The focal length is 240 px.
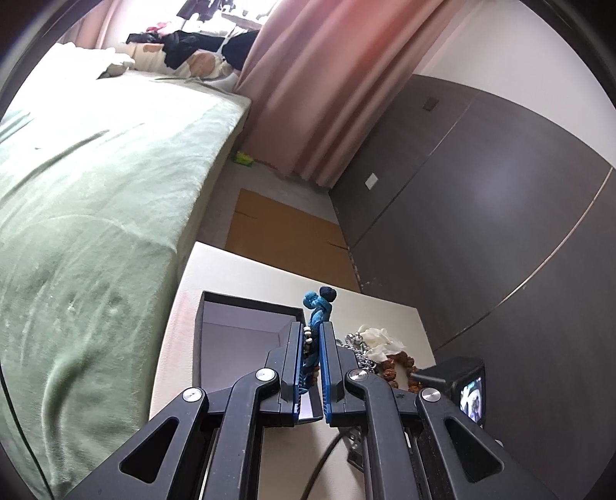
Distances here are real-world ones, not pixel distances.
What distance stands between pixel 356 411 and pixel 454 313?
78.5 cm

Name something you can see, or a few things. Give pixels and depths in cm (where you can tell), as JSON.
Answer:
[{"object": "open black box", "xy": [239, 327], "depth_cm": 24.7}, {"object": "blue braided bracelet", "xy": [318, 307]}, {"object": "green bed", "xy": [84, 192]}]

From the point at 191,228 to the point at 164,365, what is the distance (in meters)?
0.272

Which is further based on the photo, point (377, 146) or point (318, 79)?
point (377, 146)

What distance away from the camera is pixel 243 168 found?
1.413m

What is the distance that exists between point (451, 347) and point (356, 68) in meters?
1.523

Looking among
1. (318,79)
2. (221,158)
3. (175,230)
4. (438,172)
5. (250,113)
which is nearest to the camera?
(175,230)

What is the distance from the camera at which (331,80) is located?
1086mm

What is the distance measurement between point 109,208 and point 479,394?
0.479m

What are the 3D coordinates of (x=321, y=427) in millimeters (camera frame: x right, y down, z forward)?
(13, 175, 216)

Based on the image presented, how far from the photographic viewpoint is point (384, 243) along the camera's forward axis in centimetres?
110.2

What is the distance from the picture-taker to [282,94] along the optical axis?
1.152 meters

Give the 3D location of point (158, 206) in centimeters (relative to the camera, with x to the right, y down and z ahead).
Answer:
(-23.1, -9.3, 30.0)

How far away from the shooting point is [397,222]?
1.056 meters

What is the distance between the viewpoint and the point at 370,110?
49.51 inches

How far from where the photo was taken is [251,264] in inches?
12.72

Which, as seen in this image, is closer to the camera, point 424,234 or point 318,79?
point 424,234

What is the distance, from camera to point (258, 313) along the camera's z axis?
0.746ft
